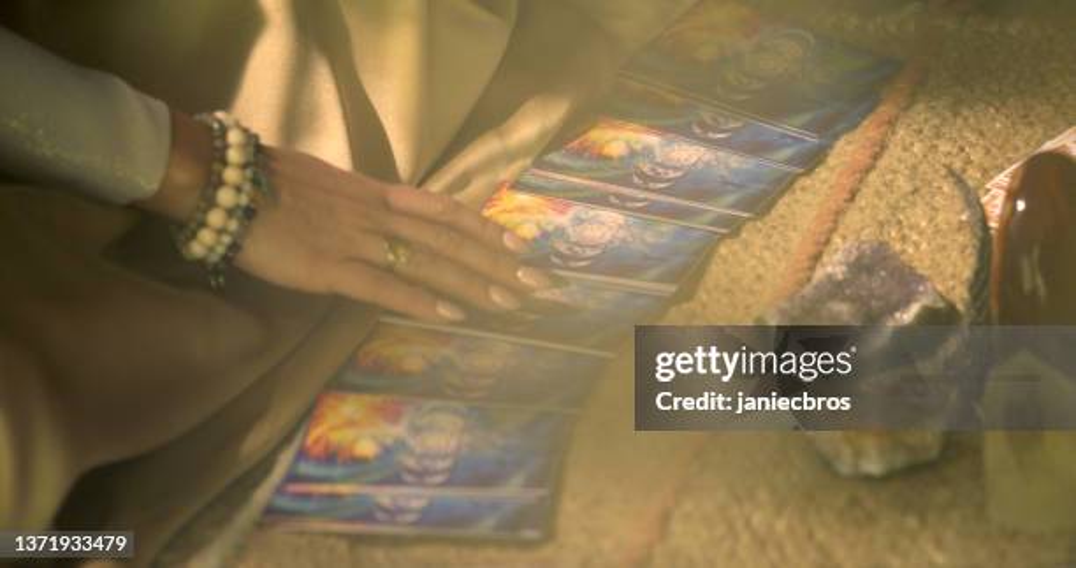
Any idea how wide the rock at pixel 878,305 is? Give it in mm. 90 mm.
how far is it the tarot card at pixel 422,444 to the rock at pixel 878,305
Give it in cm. 21.5 cm.
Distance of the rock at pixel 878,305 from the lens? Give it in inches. 27.1 in.
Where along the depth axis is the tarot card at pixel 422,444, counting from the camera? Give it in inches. 26.5 in.
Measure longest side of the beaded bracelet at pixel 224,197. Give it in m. 0.072 m.
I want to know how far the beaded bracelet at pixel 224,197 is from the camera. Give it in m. 0.661 m.
